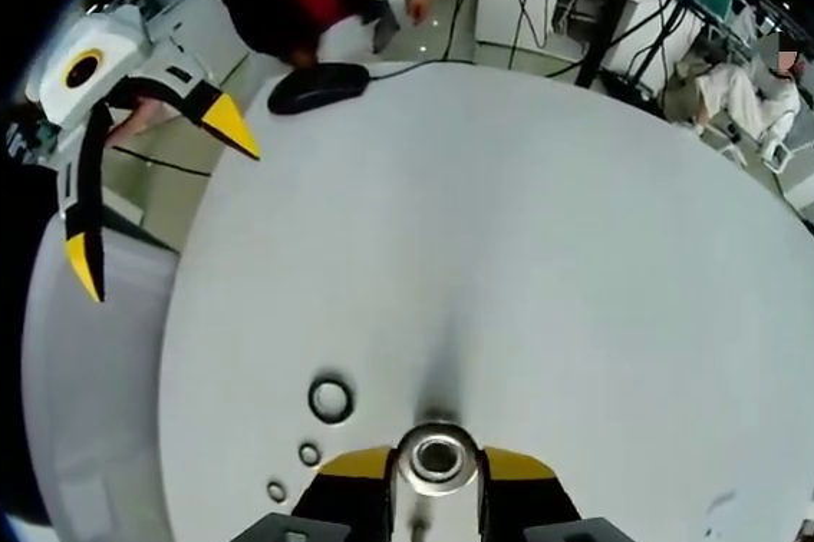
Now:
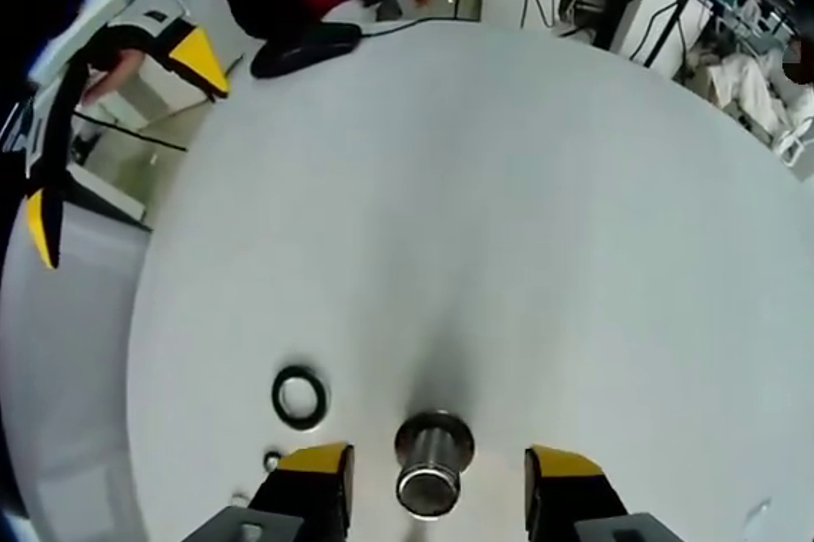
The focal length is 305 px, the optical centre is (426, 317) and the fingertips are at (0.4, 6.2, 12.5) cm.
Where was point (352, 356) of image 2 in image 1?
[373, 364]
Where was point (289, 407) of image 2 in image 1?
[322, 407]
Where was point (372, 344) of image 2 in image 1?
[390, 356]
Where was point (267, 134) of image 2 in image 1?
[288, 172]
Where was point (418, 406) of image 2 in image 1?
[427, 403]
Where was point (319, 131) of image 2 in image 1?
[335, 174]
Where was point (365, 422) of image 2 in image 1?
[386, 416]
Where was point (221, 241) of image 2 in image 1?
[253, 269]
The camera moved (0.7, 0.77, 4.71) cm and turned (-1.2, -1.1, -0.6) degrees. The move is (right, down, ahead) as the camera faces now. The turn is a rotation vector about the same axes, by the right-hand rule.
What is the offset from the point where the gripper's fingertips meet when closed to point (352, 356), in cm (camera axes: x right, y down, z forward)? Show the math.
Same point in image 1: (373, 364)
Lens distortion: small
Corrected for the turn = (373, 364) rotated by (1.2, 1.1, 0.6) degrees = (379, 357)
Disparity in x = 379 − 352 = 27 px
Pixels from centre = 379 − 426 = -47 px
Depth = (focal length × move right − pixels from centre × move ahead) ÷ disparity = (305 × 0.7 − (-47) × 4.71) ÷ 27 = (213.5 − (-221.37)) ÷ 27 = 434.87 ÷ 27 = 16.1 cm
Right of the camera = (x − centre x) × depth ÷ focal length = (352 − 426) × 16.1 ÷ 305 = -3.9 cm
Down from the camera = (y − centre y) × depth ÷ focal length = (356 − 317) × 16.1 ÷ 305 = 2.1 cm
Offset = (right, down, depth) − fingertips = (-3.9, 2.1, 16.1) − (0.4, 6.2, 12.5) = (-4.3, -4.1, 3.6) cm
Between the fingers? no
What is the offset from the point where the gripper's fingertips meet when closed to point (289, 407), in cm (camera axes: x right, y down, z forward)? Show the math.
Same point in image 1: (322, 407)
Lens distortion: too large to triangulate
Depth ≈ 15.0 cm
Right of the camera ≈ -7.5 cm
Down from the camera ≈ 5.0 cm
Offset = (right, down, depth) − fingertips = (-7.5, 5.0, 15.0) − (0.4, 6.2, 12.5) = (-7.9, -1.2, 2.5) cm
Between the fingers? no
